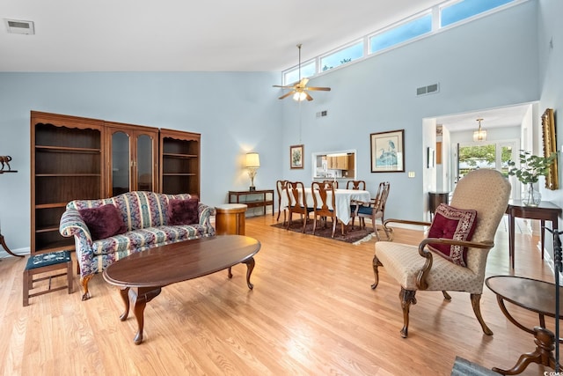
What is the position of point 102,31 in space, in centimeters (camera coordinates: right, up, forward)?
(-210, 184, 290)

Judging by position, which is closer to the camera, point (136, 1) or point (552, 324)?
point (552, 324)

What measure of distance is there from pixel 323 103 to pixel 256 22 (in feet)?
9.98

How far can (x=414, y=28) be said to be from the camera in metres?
4.96

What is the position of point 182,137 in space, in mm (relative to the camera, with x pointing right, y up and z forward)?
(-1881, 953, 4703)

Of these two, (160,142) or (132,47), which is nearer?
(132,47)

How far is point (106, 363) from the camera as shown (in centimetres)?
148

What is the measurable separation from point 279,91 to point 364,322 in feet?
22.0

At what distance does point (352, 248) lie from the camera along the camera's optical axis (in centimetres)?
379

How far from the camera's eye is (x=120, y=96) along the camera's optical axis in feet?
14.4

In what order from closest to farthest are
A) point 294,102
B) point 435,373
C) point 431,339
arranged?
point 435,373, point 431,339, point 294,102

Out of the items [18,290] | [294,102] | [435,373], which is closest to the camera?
[435,373]

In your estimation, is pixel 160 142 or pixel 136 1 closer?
pixel 136 1

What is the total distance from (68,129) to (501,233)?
742cm

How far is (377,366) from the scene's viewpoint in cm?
145

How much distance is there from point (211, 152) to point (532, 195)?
18.3 ft

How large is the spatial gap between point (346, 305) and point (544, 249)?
10.3 ft

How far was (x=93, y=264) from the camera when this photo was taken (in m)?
2.44

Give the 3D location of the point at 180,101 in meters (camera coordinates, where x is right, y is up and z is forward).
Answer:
(-2.14, 1.83, 5.25)

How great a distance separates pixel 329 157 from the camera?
6.78 metres

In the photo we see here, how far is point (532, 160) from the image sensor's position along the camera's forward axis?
3.03 metres

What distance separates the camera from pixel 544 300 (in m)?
1.25

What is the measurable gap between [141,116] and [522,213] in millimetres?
5976
